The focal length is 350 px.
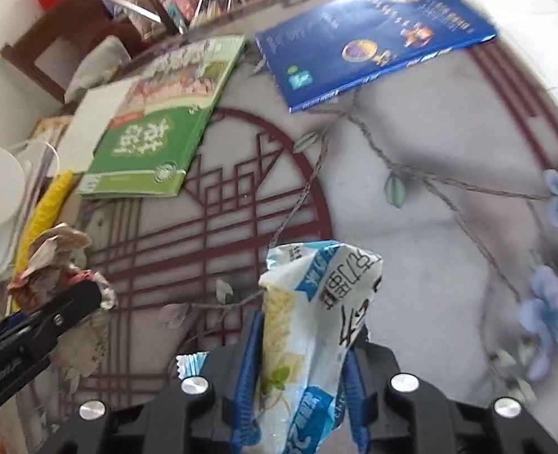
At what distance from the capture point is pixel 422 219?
0.766 feet

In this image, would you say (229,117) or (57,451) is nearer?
(57,451)

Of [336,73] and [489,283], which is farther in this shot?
[336,73]

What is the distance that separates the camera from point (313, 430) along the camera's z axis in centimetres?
8.7

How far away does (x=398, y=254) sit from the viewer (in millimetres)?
230

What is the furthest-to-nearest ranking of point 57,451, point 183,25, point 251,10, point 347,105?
point 183,25 > point 251,10 > point 347,105 > point 57,451

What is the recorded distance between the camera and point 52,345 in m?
0.13

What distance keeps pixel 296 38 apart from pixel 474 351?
14.78 inches

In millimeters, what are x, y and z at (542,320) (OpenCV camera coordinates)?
(170, 61, 170)

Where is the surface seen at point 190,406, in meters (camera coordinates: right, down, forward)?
(-0.021, 0.040, 0.069)

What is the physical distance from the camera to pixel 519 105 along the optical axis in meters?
0.24

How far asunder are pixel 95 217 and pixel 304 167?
0.875 feet

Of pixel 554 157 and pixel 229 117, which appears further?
pixel 229 117

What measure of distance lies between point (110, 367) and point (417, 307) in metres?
0.27

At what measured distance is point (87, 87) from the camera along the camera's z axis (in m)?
0.64

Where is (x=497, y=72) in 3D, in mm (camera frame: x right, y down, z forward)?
(211, -154, 262)

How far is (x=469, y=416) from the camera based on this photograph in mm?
63

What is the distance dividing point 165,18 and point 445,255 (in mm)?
954

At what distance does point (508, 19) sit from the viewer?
4.032 ft

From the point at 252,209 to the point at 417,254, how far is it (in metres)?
0.14

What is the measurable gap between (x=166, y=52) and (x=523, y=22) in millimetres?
1737

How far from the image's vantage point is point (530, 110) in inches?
9.16

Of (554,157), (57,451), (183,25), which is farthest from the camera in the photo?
(183,25)
